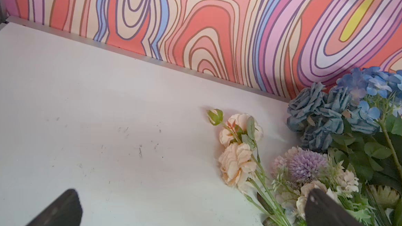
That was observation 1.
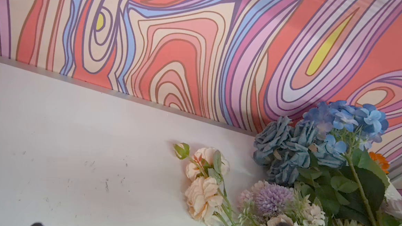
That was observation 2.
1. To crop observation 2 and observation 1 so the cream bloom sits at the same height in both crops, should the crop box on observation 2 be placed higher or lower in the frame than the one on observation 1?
lower
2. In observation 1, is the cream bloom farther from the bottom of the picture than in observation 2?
yes
